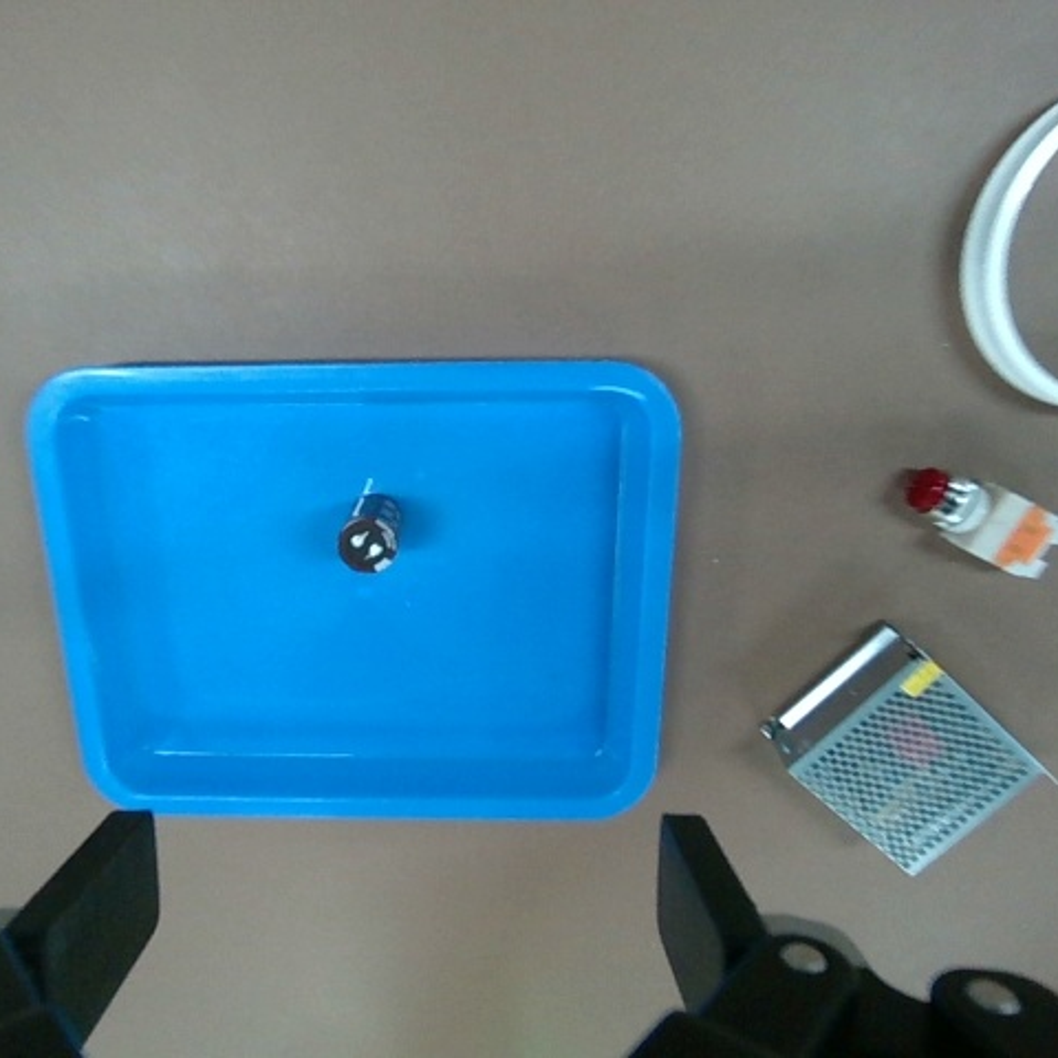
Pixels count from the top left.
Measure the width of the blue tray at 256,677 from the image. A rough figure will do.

Approx. 33 cm

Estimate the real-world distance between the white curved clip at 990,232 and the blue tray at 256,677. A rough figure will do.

Approx. 45 cm

